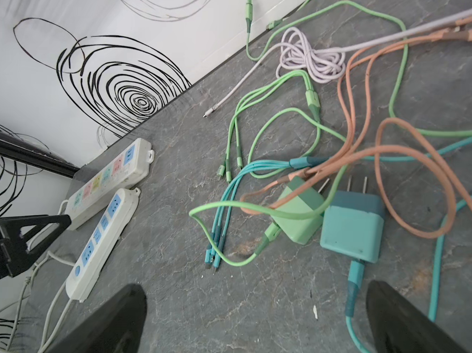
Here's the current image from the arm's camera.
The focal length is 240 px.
Would a gripper starting at the left edge of the image have more or less risk of hitting the plug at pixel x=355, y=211 than one at the right edge?
Answer:
Less.
If this photo were flipped top-to-bottom, on which side of centre would the plug be: left or right?
Answer:
Right.
